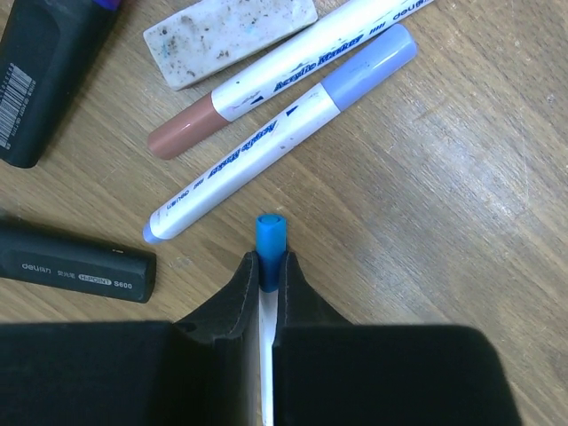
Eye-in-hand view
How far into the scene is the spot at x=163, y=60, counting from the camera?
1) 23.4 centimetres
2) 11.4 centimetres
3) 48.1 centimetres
2) 11.4 centimetres
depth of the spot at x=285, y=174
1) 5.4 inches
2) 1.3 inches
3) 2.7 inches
1) 5.4 inches
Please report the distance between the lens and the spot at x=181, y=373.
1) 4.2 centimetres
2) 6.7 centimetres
1) 4.2 centimetres
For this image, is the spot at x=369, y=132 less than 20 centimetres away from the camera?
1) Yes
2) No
1) Yes
